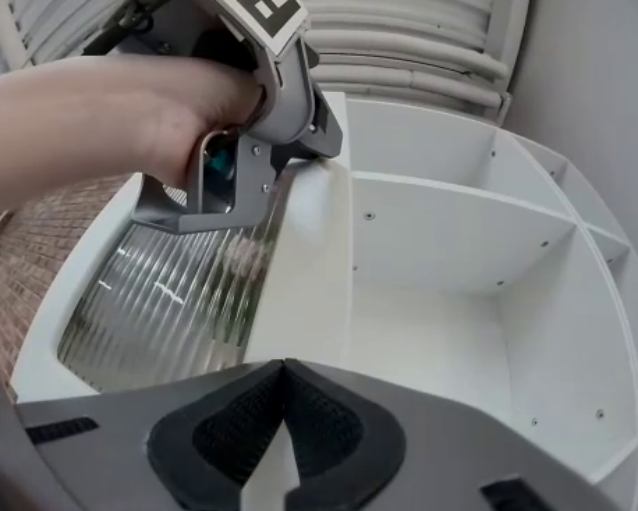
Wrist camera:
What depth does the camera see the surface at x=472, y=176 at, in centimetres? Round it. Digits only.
52

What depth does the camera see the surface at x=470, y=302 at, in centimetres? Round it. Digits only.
41

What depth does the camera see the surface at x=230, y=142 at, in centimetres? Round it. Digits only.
9

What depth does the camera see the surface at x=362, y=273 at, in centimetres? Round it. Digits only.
39

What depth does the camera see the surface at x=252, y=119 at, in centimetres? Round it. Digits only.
9

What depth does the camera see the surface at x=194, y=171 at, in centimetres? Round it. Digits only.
9

